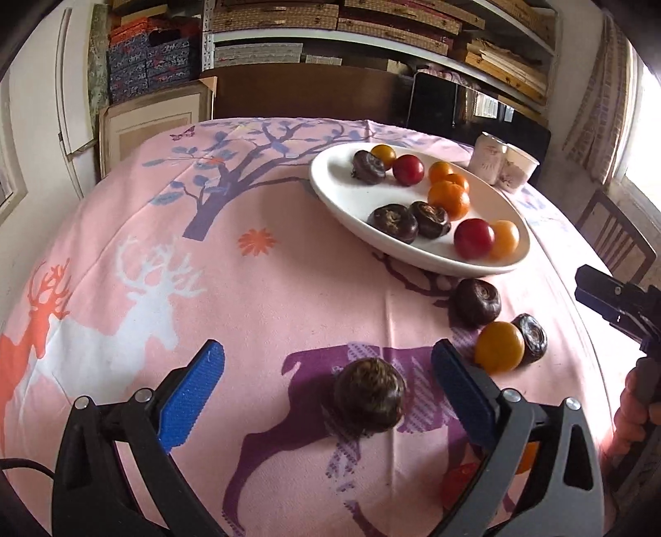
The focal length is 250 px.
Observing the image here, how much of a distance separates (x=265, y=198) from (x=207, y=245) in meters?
0.086

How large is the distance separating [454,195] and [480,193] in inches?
4.57

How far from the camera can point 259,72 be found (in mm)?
810

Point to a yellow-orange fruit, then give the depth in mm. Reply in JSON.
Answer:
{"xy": [498, 346], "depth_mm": 126}

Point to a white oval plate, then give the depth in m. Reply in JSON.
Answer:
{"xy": [343, 194], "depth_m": 0.259}

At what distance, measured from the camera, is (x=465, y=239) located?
0.191 meters

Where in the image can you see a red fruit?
[459,481]

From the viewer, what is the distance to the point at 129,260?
6.69 inches

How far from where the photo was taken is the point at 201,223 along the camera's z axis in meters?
0.216

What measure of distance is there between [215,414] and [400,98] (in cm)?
125.1

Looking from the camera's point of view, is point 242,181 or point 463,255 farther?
point 242,181

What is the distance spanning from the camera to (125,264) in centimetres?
16.5

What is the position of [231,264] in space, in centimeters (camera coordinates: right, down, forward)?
(-7.3, -0.5, 18.6)

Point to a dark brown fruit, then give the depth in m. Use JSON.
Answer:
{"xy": [369, 401], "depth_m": 0.108}

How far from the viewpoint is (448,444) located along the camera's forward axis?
109mm

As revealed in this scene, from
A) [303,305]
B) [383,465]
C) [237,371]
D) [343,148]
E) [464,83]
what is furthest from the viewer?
[464,83]

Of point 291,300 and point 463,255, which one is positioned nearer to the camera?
point 291,300

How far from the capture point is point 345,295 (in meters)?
0.178

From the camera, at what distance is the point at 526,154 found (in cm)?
34.9

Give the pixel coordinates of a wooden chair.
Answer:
[612, 239]

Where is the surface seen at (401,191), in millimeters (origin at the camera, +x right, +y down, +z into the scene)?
(89, -96, 285)

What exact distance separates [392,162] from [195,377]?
1.019ft
